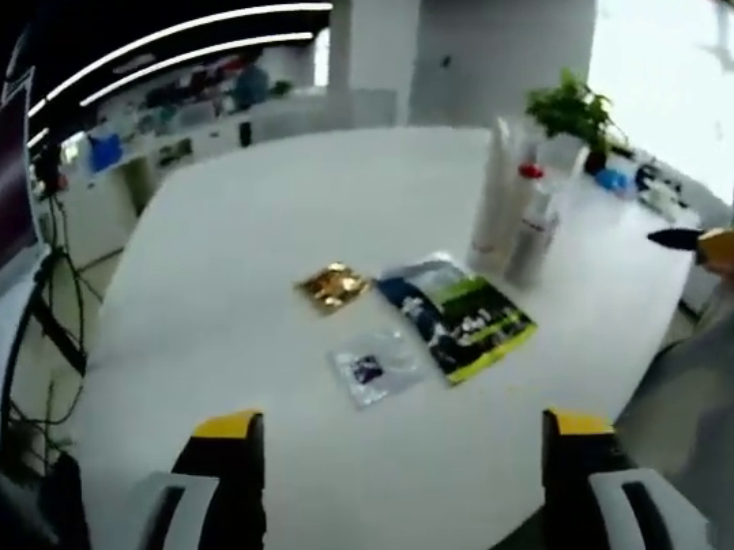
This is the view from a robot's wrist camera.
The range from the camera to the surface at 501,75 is 2.004 metres.
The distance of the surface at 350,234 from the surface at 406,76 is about 2.817 metres.
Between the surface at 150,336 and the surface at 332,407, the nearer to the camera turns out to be the surface at 332,407.
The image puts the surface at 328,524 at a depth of 0.134 metres.
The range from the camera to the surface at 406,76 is 2.402 metres.
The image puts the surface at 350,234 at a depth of 0.402 metres.
